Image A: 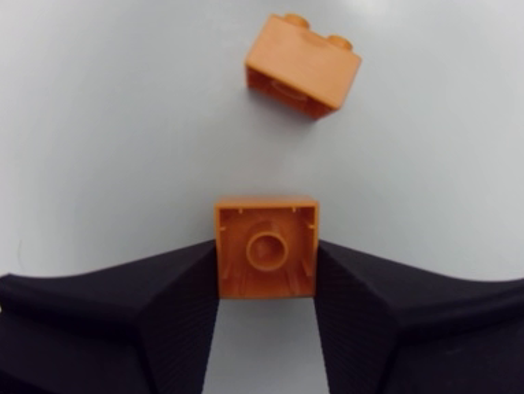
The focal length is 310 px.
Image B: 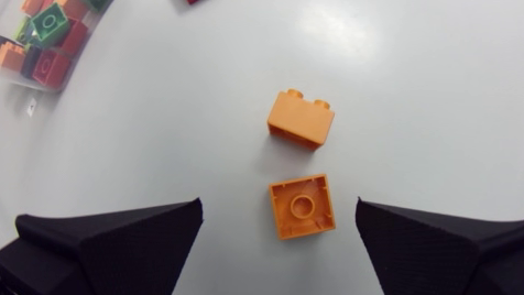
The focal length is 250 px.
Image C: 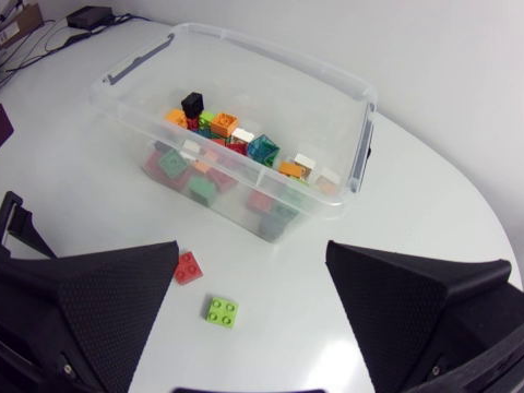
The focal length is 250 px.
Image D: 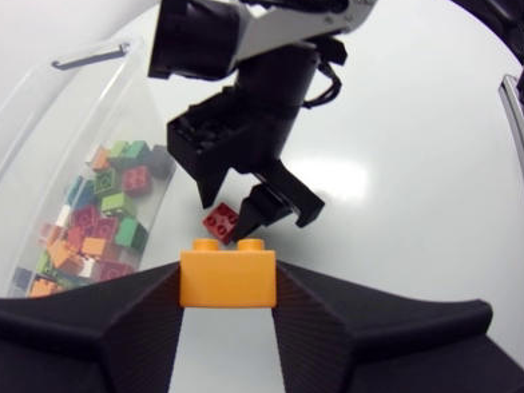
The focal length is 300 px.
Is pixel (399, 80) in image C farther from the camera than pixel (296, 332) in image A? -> yes
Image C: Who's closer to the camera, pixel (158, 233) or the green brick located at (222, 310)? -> the green brick located at (222, 310)
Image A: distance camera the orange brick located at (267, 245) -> about 0.098 m
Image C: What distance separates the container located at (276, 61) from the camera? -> about 0.279 m
